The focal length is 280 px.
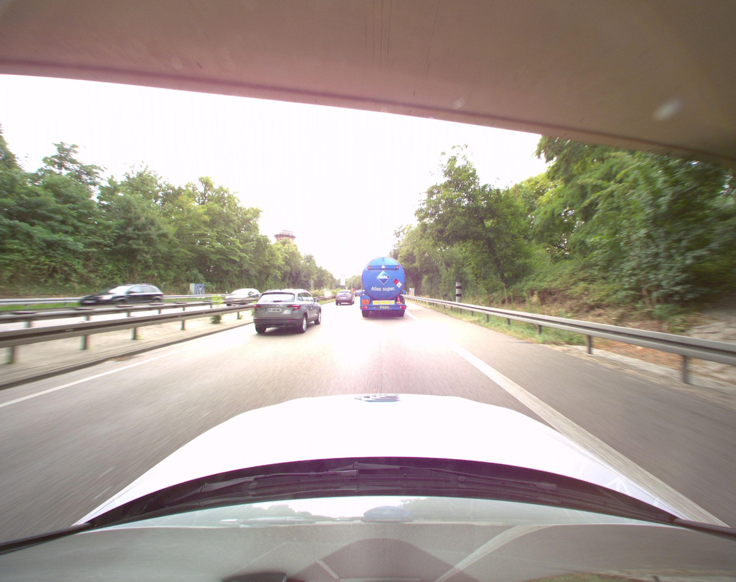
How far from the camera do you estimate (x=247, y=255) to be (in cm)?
4556

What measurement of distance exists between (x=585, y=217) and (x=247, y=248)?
1717 inches

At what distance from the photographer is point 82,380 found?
4786 mm

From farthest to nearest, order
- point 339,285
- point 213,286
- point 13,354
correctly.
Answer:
1. point 339,285
2. point 213,286
3. point 13,354

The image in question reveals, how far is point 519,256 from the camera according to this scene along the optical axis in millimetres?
18636

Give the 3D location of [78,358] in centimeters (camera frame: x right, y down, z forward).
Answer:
(-643, 149, 600)

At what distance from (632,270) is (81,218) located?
37127 mm

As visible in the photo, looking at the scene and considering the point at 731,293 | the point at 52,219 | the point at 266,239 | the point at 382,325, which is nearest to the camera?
the point at 731,293

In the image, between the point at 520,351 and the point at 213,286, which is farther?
the point at 213,286

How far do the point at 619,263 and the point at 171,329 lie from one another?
648 inches

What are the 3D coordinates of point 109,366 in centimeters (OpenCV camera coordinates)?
(-552, 159, 575)

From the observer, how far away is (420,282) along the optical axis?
5220 centimetres

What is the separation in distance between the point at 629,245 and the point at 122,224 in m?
35.9

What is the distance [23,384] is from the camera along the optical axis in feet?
15.6

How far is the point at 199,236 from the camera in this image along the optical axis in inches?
1609

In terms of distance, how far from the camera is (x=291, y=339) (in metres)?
8.87

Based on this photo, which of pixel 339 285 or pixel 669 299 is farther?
pixel 339 285

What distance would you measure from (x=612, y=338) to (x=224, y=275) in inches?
2033

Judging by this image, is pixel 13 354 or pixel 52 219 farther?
pixel 52 219

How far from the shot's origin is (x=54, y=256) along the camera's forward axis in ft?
67.7

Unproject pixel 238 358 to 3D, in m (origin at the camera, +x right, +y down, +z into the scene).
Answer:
(-3.09, 1.57, 6.33)

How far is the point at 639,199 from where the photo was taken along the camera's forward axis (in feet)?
28.9

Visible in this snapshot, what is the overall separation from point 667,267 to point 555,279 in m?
6.13
